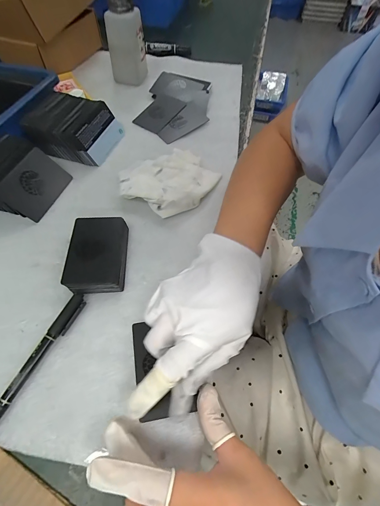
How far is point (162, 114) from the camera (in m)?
0.46
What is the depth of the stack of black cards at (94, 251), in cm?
30.5
